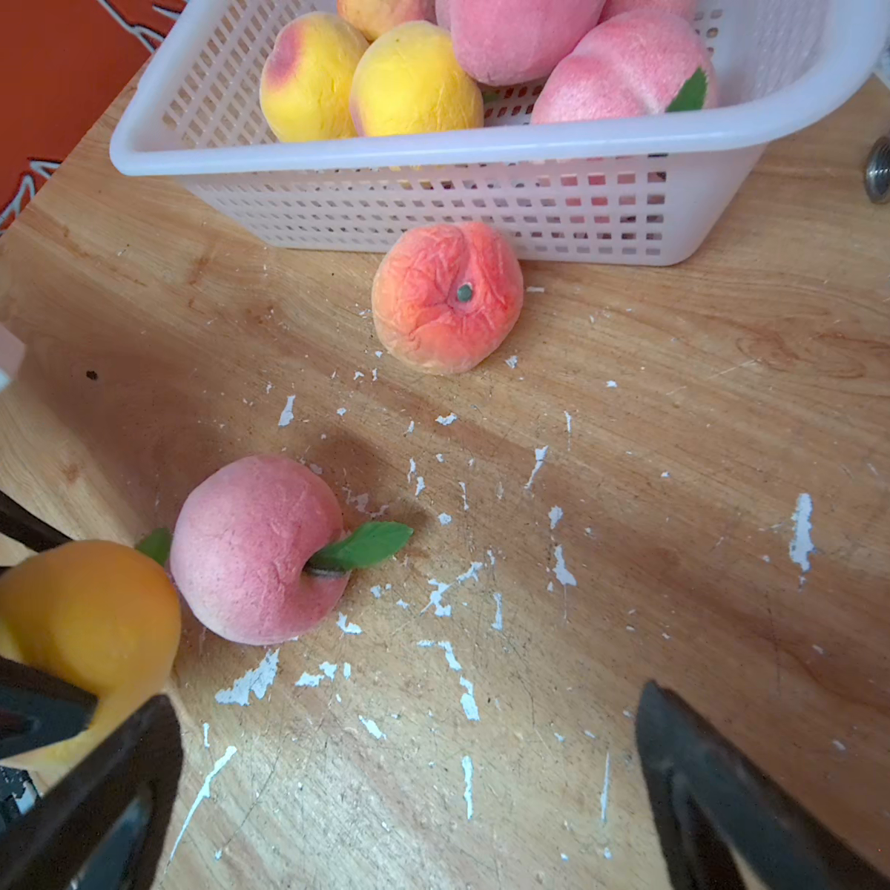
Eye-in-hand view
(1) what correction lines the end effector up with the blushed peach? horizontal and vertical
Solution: 0.014 metres to the right and 0.040 metres up, roughly.
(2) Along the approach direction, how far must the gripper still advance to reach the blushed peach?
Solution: About 0.158 metres, forward only.
